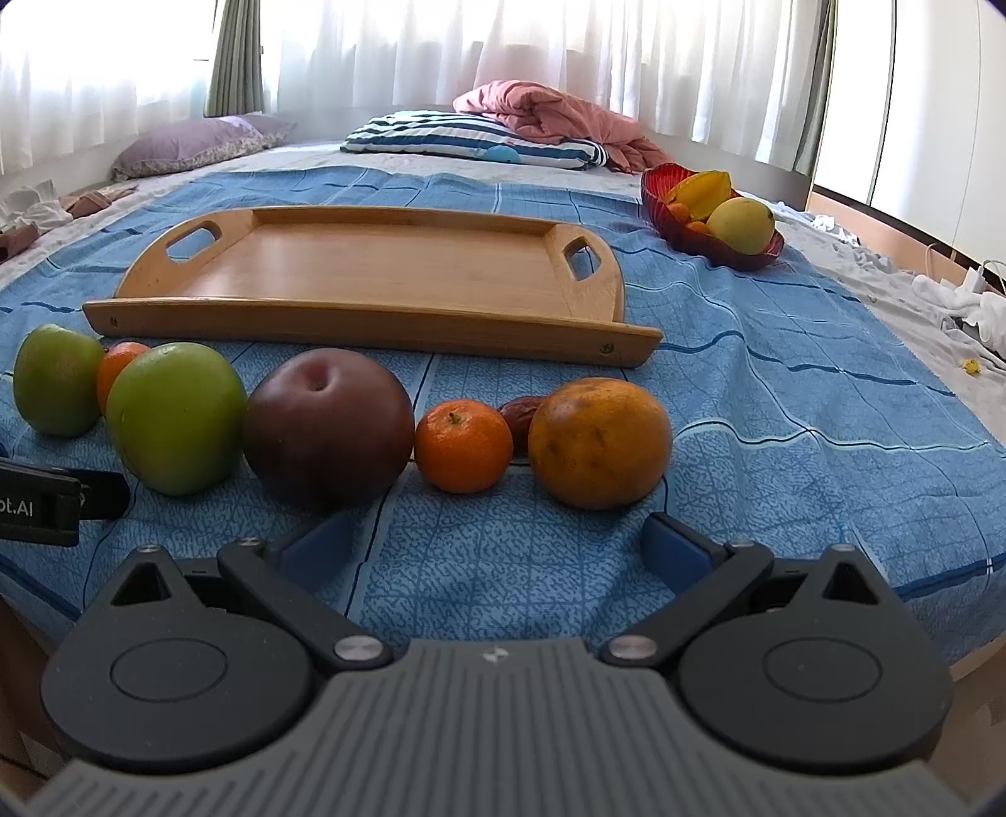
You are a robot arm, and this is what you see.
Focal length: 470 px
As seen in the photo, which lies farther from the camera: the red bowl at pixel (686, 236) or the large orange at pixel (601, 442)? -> red bowl
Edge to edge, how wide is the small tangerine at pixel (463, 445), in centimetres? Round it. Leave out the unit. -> 4
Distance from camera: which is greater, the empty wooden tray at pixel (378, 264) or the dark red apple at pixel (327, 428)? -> empty wooden tray
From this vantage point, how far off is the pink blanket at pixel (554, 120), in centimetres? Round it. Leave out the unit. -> 106
